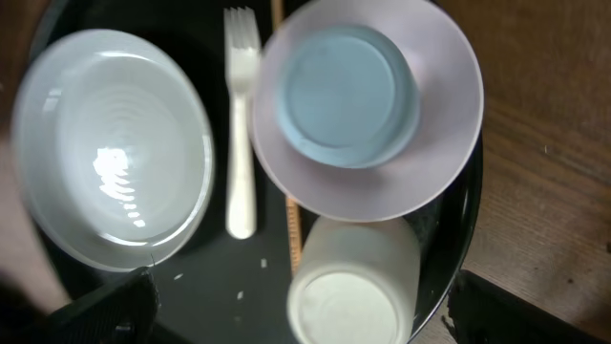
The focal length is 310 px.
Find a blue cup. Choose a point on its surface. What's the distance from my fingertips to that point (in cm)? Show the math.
Where the fingertips would meet: at (301, 284), depth: about 9.5 cm
Blue cup: at (348, 91), depth: about 12.7 cm
Forward = object depth - fingertip depth = 12.7 - 9.5 = 3.2 cm
Right of the fingertips: about 1.9 cm
Down from the fingertips: about -6.7 cm
Total distance = sqrt(forward^2 + right^2 + down^2) = sqrt(3.2^2 + 1.9^2 + (-6.7)^2) = 7.7 cm
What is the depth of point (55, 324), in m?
0.060
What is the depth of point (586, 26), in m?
0.178
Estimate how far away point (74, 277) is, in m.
0.282
